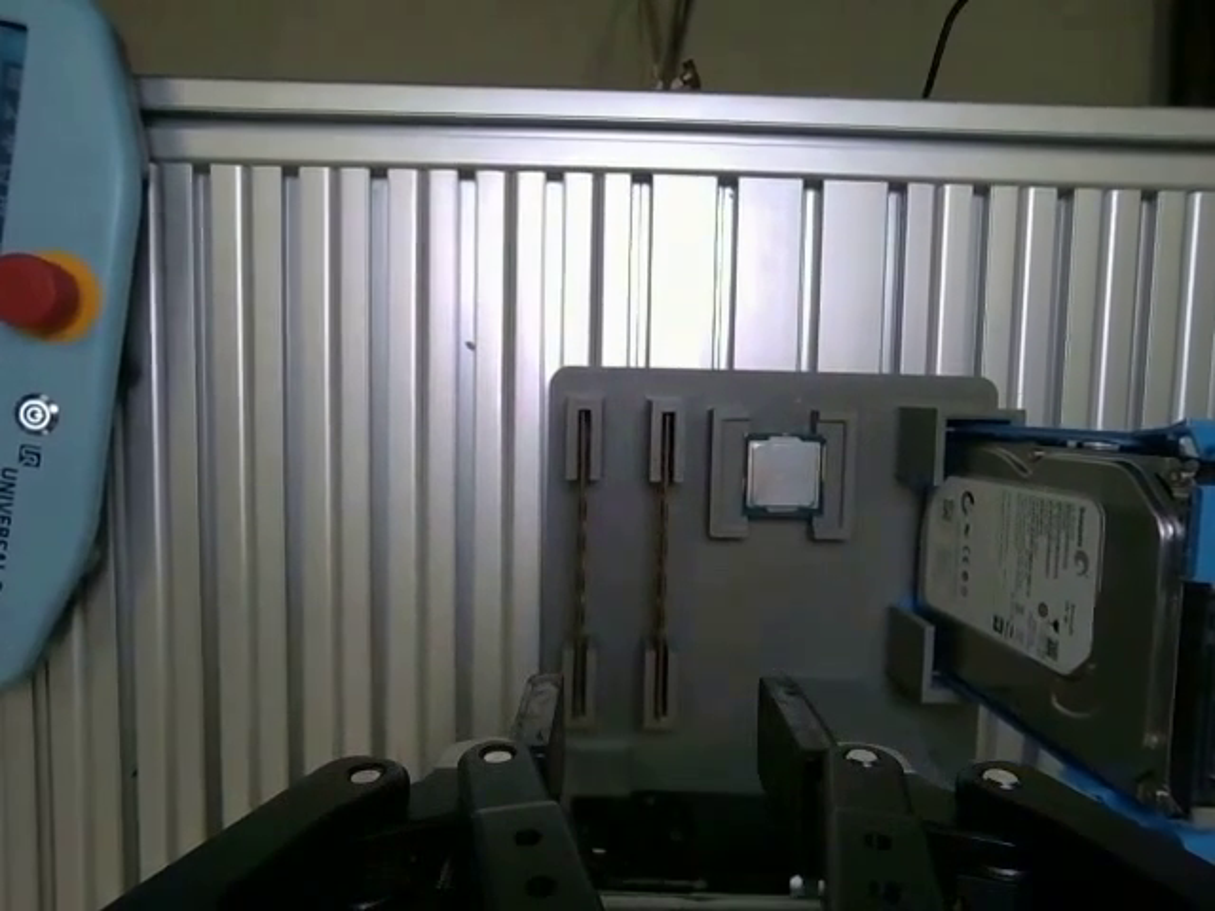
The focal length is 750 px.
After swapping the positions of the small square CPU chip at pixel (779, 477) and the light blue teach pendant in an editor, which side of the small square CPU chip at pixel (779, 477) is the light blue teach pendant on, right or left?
right
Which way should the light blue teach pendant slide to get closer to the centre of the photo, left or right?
right
